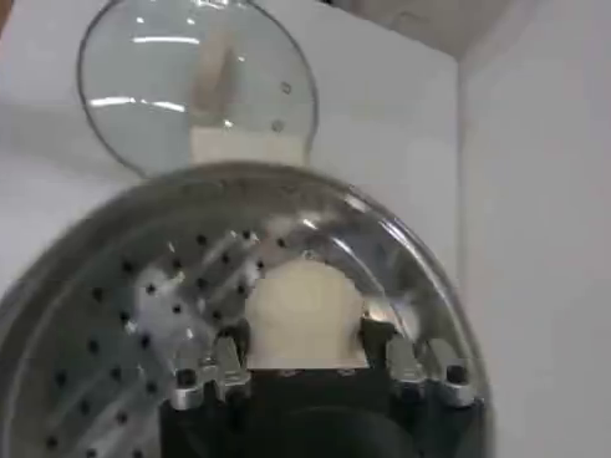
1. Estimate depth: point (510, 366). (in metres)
0.46 metres from the camera.
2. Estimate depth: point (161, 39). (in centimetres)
Roughly 50 centimetres from the viewpoint.
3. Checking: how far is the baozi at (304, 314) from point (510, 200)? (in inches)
Around 17 inches.
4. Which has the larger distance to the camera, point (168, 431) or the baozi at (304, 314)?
The baozi at (304, 314) is deeper.
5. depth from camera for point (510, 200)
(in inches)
About 20 inches from the camera.
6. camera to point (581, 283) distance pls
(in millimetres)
Point (581, 283) sits about 410 millimetres away.
